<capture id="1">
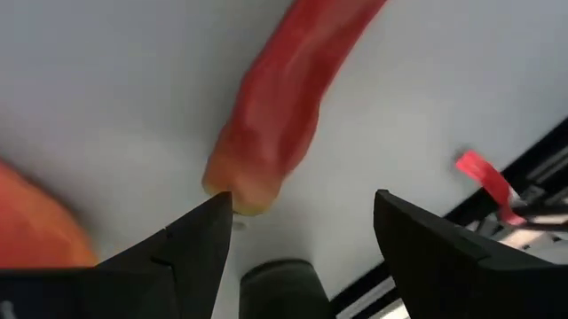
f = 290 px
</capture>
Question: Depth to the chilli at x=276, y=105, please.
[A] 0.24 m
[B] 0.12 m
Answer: [B] 0.12 m

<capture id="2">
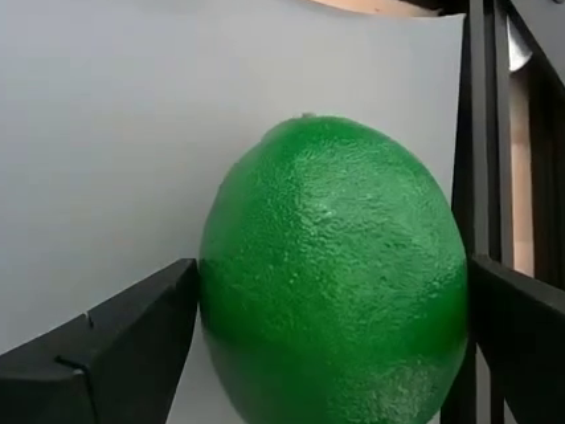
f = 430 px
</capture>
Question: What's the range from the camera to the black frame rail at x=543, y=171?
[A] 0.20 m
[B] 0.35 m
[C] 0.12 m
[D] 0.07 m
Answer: [A] 0.20 m

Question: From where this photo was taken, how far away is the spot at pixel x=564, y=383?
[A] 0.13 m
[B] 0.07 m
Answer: [B] 0.07 m

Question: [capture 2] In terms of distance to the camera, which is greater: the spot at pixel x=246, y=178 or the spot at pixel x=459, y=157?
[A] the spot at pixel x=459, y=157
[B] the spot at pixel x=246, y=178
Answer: [A] the spot at pixel x=459, y=157

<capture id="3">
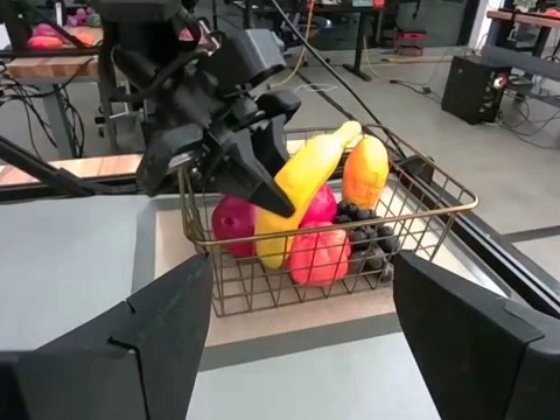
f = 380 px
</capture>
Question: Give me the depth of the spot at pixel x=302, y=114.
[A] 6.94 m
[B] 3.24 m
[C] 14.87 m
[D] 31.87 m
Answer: [B] 3.24 m

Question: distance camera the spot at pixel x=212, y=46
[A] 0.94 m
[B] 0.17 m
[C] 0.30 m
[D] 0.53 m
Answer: [C] 0.30 m

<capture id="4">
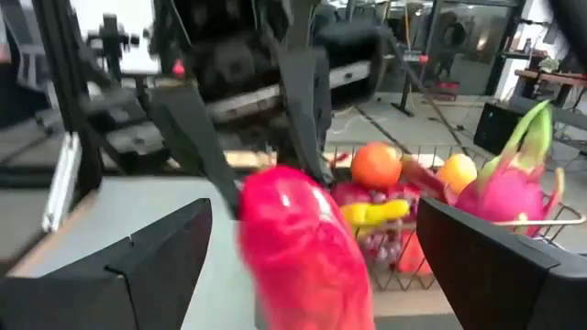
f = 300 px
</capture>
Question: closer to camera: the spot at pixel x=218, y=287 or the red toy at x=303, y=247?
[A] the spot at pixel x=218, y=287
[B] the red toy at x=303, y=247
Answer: [B] the red toy at x=303, y=247

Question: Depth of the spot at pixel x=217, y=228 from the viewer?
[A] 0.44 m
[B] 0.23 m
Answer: [A] 0.44 m

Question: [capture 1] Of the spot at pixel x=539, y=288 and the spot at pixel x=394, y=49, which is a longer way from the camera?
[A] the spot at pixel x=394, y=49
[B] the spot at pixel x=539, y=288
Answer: [A] the spot at pixel x=394, y=49

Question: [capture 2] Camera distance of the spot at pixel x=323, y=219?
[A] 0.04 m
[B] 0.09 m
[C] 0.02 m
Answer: [B] 0.09 m

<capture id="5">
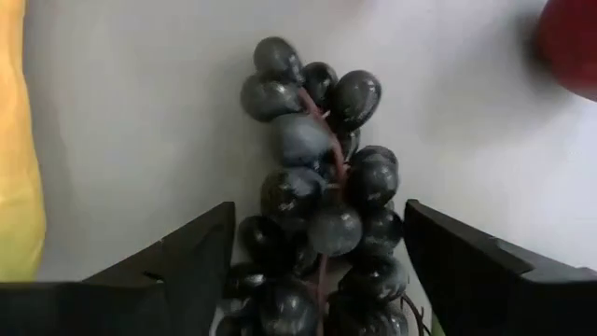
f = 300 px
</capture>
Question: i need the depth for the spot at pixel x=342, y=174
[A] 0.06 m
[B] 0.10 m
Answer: [B] 0.10 m

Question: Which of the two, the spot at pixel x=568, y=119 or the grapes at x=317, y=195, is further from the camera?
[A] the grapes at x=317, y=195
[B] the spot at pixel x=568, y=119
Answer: [B] the spot at pixel x=568, y=119

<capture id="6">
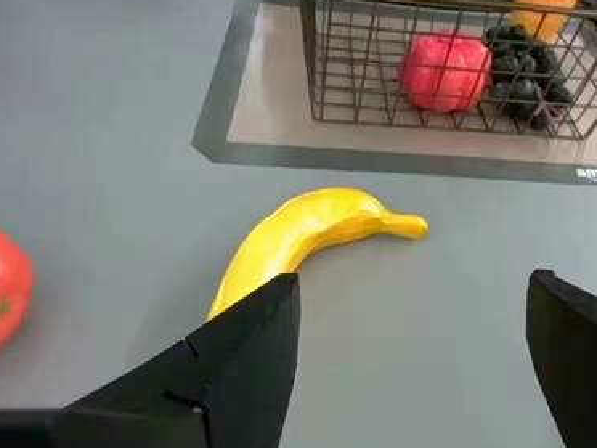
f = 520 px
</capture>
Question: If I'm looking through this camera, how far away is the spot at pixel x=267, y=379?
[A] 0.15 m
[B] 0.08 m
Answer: [B] 0.08 m

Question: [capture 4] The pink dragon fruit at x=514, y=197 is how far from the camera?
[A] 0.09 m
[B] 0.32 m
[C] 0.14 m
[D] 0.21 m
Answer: [B] 0.32 m

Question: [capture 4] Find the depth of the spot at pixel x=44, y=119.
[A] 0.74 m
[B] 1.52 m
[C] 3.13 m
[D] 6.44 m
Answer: [C] 3.13 m

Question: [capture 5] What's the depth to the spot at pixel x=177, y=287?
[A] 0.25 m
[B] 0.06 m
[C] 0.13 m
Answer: [B] 0.06 m

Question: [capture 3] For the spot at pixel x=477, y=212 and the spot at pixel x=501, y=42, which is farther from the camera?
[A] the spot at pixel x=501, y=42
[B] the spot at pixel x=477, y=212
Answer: [A] the spot at pixel x=501, y=42

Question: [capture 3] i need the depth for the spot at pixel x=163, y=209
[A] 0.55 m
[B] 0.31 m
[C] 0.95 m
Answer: [A] 0.55 m

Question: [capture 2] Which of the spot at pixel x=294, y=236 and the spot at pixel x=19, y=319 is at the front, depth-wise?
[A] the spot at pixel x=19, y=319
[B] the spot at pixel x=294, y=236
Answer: [B] the spot at pixel x=294, y=236

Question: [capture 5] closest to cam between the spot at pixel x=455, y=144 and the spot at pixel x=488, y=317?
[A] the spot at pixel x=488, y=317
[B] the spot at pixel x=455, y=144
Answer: [A] the spot at pixel x=488, y=317

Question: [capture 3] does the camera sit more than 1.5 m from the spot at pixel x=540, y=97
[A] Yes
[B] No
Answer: [A] Yes

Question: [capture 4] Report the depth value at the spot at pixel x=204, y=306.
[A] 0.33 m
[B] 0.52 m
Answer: [A] 0.33 m

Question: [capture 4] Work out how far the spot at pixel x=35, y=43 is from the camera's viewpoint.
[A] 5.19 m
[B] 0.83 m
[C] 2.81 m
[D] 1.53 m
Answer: [C] 2.81 m

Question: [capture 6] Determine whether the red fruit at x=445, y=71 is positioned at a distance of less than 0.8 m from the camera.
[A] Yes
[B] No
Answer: [A] Yes

